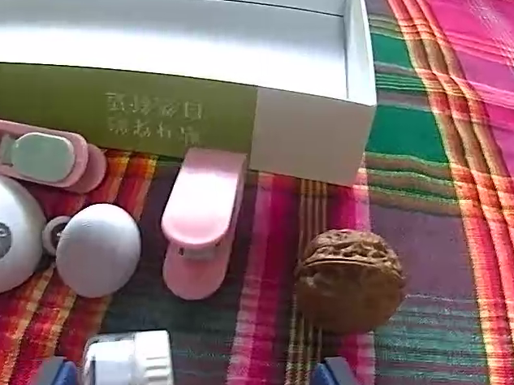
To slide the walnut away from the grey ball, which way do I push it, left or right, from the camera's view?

right

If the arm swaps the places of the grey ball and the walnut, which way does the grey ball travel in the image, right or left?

right

